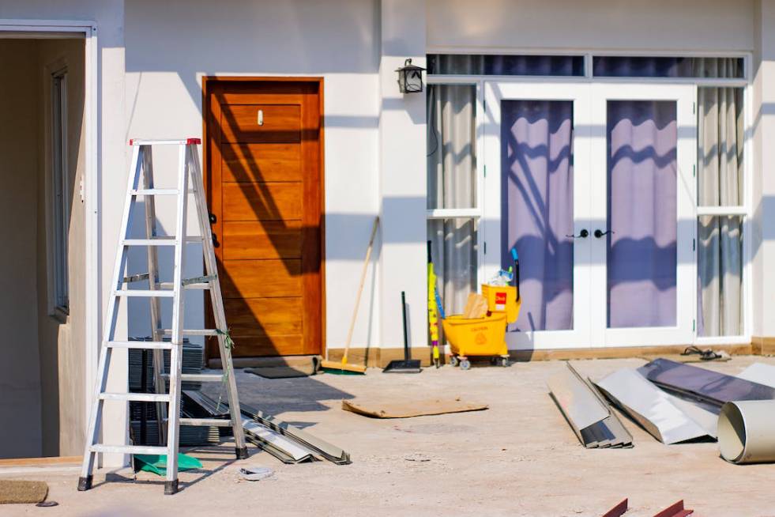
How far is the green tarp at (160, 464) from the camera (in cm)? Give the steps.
Edges: (134, 466), (202, 463)
True span ≈ 32.7 cm
Span in the image = sqrt((202 - 134)^2 + (466 - 463)^2) = 68 px
Focal length ≈ 1670 px
Depth = focal length * true span / span in the image = 1670 * 32.7 / 68 = 803.1 cm
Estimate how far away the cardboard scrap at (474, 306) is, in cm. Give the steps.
Edges: (474, 292), (474, 318)
True span ≈ 20.0 cm
Span in the image = 318 - 292 = 26 px
Depth = focal length * true span / span in the image = 1670 * 20.0 / 26 = 1284.6 cm
